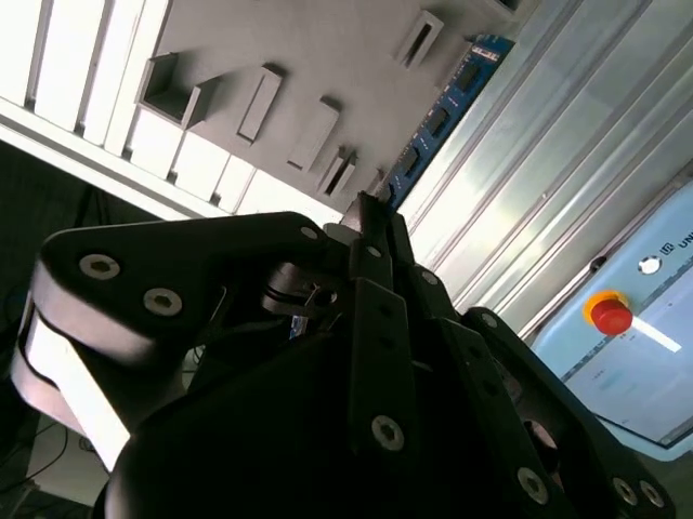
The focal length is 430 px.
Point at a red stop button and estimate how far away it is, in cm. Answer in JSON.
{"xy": [612, 318], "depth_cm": 34.6}
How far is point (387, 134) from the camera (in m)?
0.327
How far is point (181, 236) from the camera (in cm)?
9.1
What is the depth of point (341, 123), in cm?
32.5
